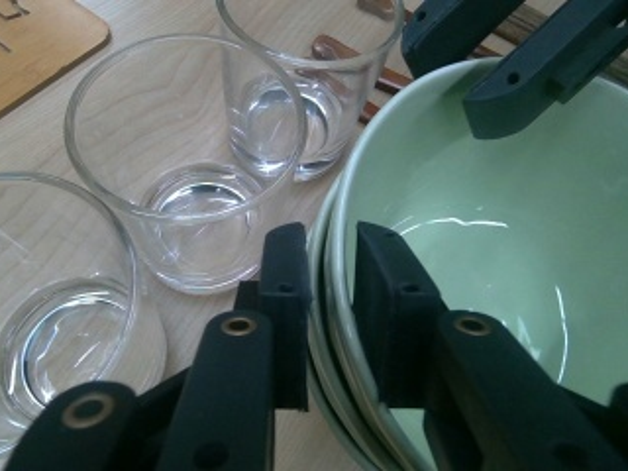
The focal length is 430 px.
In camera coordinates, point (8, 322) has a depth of 171 millimetres.
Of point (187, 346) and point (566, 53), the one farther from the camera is point (187, 346).
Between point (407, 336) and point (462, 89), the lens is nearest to point (407, 336).
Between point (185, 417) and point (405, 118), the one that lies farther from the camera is point (405, 118).
